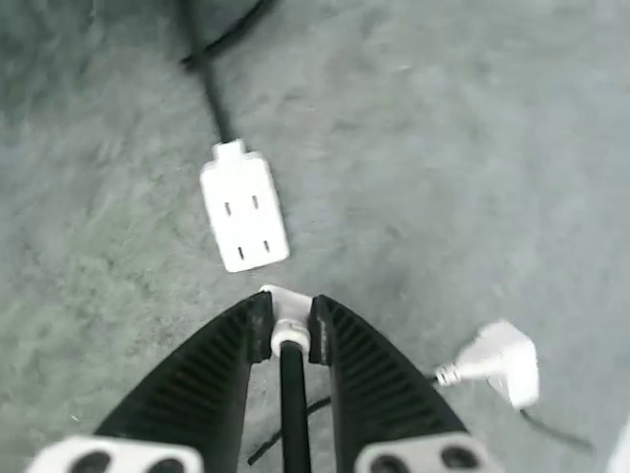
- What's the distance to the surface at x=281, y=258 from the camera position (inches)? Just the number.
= 8.1
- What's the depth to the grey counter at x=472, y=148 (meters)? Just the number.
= 0.229
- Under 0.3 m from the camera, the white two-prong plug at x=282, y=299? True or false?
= true
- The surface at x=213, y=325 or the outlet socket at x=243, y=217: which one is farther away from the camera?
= outlet socket at x=243, y=217
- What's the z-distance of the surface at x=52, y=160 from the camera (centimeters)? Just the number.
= 18.2
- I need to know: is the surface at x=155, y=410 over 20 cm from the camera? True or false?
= false
